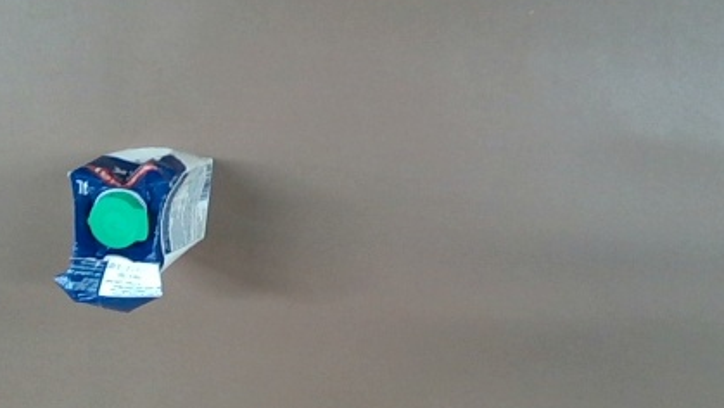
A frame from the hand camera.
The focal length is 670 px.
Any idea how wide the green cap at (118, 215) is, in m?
0.035 metres
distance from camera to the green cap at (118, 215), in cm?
38.7 centimetres
